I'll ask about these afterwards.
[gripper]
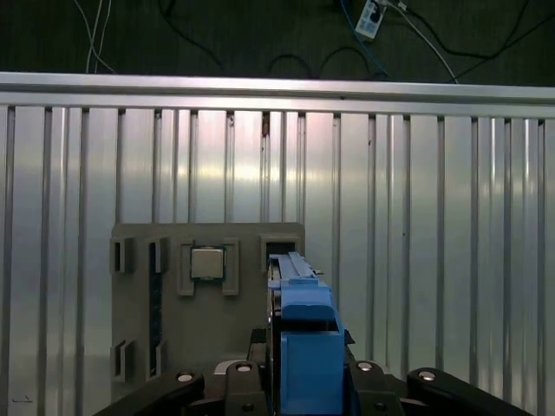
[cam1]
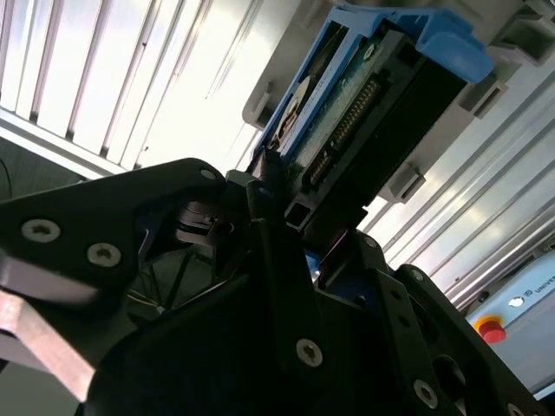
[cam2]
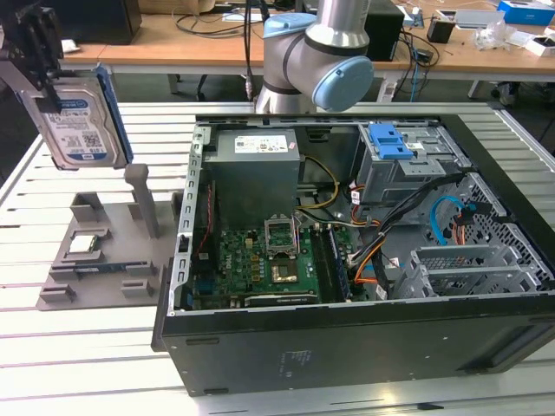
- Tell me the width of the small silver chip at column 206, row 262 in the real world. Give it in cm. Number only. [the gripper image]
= 3.3
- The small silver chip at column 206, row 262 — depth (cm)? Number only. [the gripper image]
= 35.8
